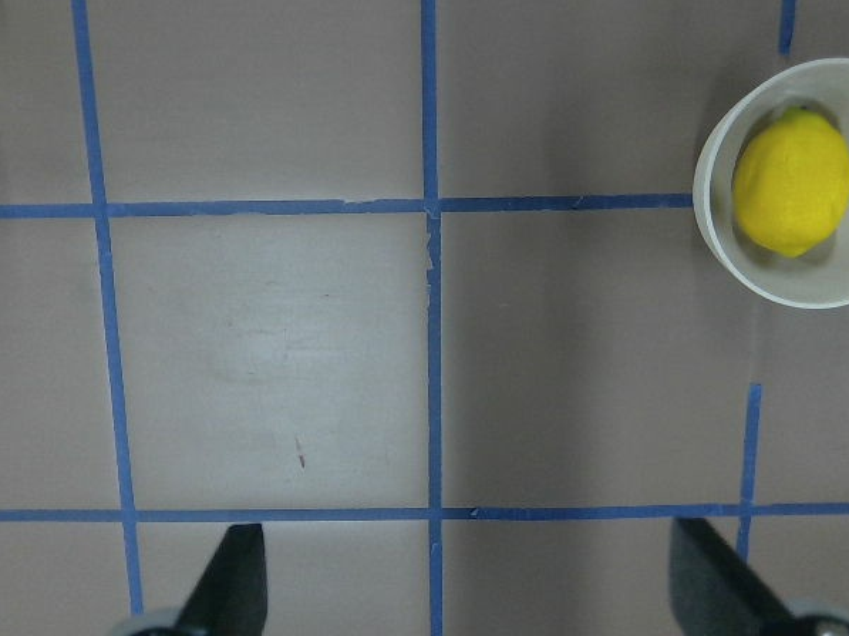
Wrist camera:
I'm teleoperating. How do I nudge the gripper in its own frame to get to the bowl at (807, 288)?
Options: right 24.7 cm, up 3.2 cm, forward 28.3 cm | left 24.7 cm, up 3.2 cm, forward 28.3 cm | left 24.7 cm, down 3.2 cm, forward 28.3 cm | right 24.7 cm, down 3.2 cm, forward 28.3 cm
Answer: right 24.7 cm, up 3.2 cm, forward 28.3 cm
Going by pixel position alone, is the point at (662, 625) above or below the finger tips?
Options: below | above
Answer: below
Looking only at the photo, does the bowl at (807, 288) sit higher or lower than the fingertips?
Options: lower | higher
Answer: higher
